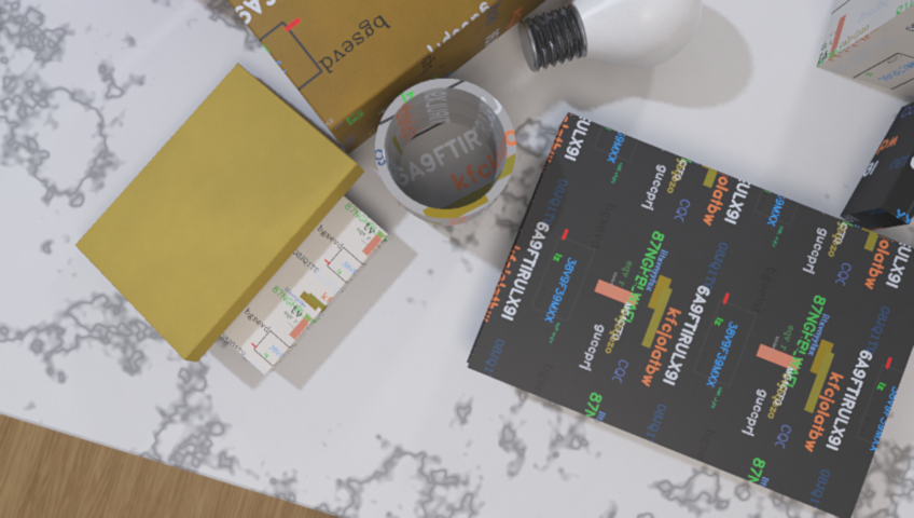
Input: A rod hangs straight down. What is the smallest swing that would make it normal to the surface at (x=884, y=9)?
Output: 90°.
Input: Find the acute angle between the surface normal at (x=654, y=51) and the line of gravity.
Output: 65°.
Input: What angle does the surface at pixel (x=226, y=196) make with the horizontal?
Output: 14°.
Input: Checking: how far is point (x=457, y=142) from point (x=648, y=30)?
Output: 104mm.
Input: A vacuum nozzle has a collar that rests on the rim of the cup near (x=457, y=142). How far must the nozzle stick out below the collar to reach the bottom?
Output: 53mm.
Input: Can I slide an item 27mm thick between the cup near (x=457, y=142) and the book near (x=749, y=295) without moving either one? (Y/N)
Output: N.
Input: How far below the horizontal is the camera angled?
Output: 87°.
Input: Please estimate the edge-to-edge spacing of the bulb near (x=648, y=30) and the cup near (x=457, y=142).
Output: 30mm.
